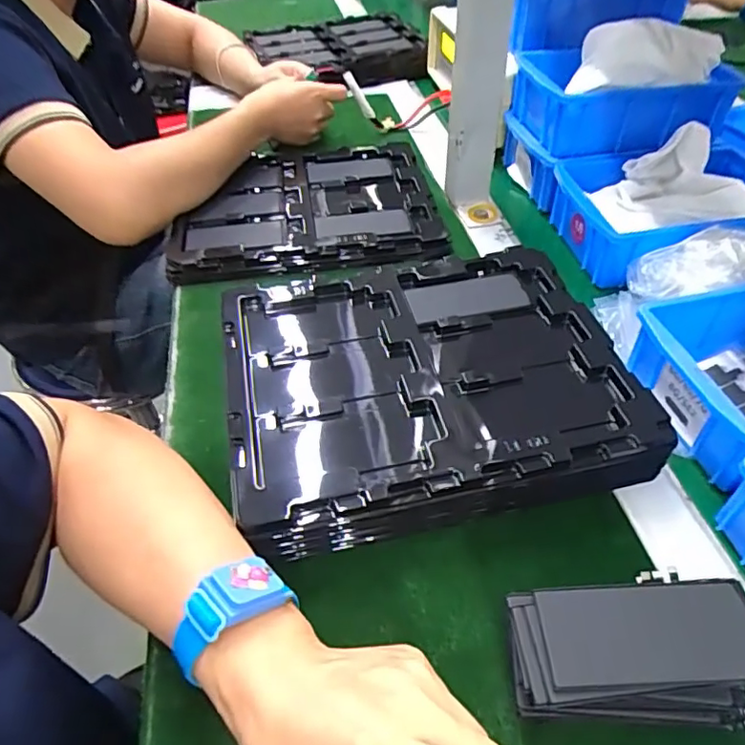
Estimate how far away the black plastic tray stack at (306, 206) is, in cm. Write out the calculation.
Edges: (165, 249), (442, 220)
Actual size ~ 30.2 cm
Size in pixels = sqrt((442 - 165)**2 + (249 - 220)**2) = 279 px
Focal length ~ 560 px
Depth = focal length * actual size / size in pixels = 560 * 30.2 / 279 = 60.6 cm
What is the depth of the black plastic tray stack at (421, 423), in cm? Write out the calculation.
Edges: (231, 483), (670, 420)
Actual size ~ 32.9 cm
Size in pixels = sqrt((670 - 231)**2 + (483 - 420)**2) = 443 px
Depth = focal length * actual size / size in pixels = 560 * 32.9 / 443 = 41.6 cm
